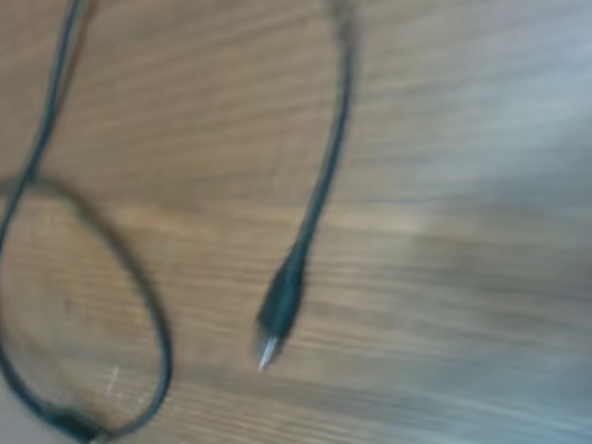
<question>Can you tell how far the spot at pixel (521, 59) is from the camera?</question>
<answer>0.205 meters.</answer>
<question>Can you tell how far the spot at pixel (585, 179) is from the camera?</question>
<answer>0.200 meters.</answer>
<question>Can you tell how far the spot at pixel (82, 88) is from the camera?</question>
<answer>0.297 meters.</answer>
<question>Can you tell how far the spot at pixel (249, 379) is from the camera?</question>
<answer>0.272 meters.</answer>
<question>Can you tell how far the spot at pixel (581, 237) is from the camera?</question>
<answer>0.202 meters.</answer>
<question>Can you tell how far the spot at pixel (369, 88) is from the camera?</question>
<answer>0.231 meters.</answer>
